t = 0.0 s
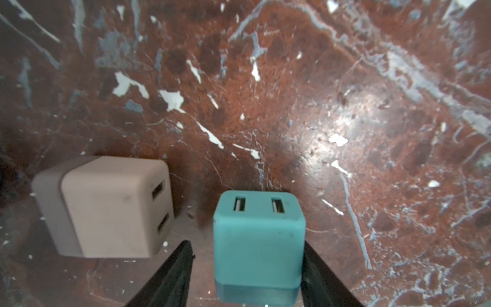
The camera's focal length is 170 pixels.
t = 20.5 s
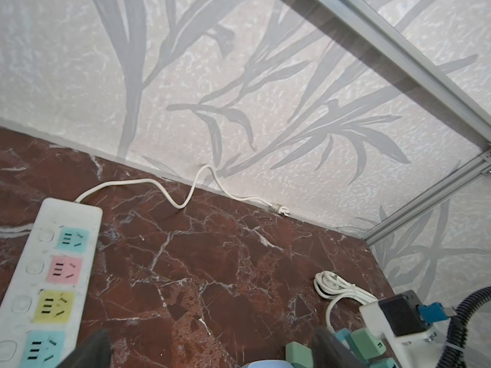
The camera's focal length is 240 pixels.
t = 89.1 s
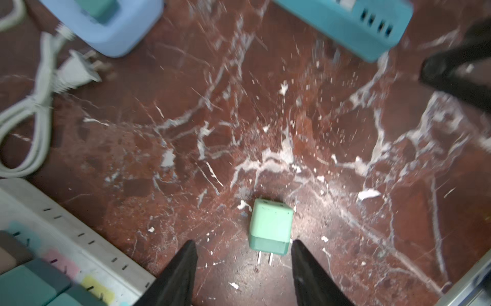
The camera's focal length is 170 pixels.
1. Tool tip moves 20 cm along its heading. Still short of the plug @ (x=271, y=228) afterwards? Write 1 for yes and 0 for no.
0
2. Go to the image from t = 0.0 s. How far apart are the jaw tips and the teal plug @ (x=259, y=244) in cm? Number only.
2.7
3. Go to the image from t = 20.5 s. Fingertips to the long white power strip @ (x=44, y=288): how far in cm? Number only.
26.9
